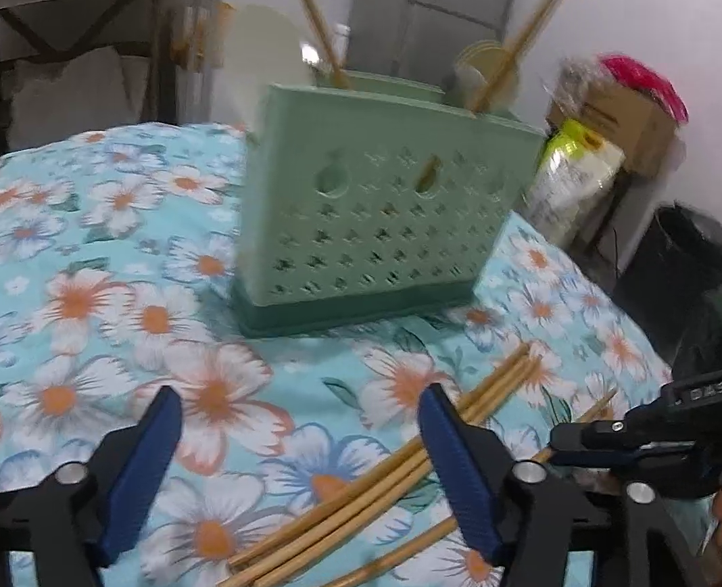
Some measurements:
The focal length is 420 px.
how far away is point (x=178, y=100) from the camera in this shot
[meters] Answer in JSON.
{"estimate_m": 1.486}
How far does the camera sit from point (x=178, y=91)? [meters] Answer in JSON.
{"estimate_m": 1.474}
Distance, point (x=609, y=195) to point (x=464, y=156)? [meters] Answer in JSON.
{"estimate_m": 1.718}
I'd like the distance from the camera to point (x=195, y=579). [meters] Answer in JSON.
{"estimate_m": 0.124}
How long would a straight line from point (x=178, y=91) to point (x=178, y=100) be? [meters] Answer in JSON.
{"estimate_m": 0.040}
